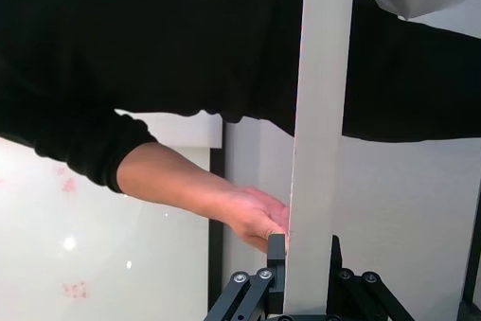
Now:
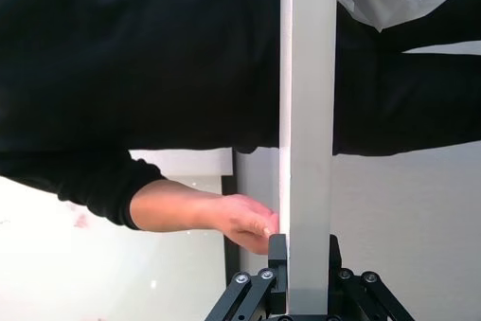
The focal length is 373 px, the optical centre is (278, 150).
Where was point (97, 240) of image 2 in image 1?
[84, 205]
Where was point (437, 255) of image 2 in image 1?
[409, 235]
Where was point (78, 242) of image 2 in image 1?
[64, 207]
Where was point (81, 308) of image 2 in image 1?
[64, 272]
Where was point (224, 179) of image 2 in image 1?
[213, 152]
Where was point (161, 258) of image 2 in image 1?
[146, 227]
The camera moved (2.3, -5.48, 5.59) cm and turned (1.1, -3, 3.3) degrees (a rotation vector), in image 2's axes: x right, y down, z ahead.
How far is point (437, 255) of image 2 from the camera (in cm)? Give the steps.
In image 1: (409, 235)
Lens distortion: small
Without the rotation = (409, 235) rotated by (-1.1, 3, -3.3) degrees = (437, 236)
Shift in y = 236 - 255 = -19 px
Pixels from centre = 236 - 150 = 86 px
Depth = (focal length · move down - pixels from centre · move ahead) / shift = (373 · (-5.48) - 86 · 5.59) / (-19) = (-2044.04 - 480.74) / (-19) = -2524.78 / (-19) = 132.9 cm
